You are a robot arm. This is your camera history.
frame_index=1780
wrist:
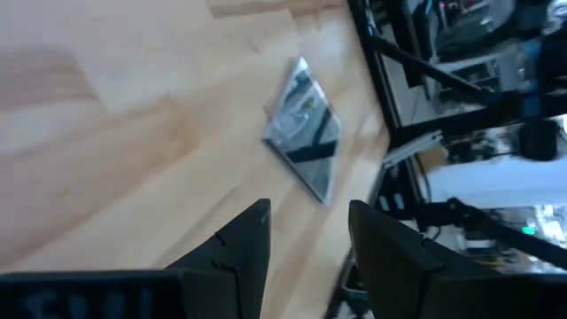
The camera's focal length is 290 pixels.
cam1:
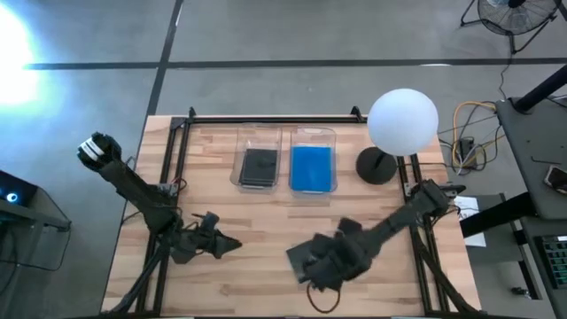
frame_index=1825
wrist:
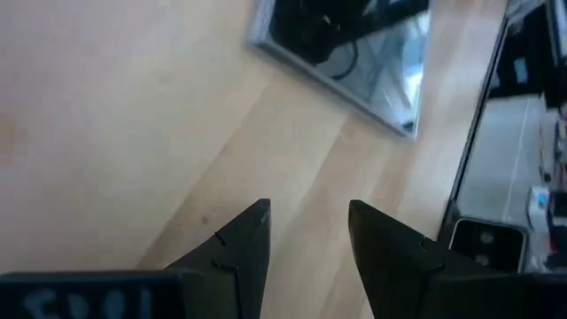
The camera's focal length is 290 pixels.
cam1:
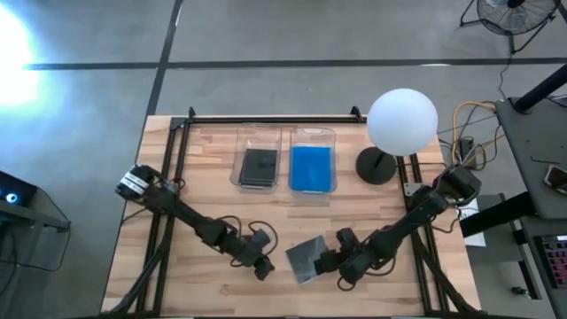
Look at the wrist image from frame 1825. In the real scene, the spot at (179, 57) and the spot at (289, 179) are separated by 74 millimeters, point to point.
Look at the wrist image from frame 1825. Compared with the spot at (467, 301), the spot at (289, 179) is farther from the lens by 96 millimeters.
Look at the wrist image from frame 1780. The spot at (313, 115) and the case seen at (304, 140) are 59 millimeters apart.
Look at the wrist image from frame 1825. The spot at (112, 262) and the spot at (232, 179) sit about 51 millimeters from each other.
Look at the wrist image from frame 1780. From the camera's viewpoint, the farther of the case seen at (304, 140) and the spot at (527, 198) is the spot at (527, 198).
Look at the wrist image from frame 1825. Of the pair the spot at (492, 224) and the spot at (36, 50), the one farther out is the spot at (492, 224).
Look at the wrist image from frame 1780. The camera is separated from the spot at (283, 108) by 359 millimeters.
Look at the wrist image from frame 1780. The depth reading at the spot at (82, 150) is 161 millimeters.
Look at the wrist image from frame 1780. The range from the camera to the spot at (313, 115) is 425 millimeters.
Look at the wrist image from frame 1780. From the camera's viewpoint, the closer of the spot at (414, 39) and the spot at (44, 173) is the spot at (44, 173).
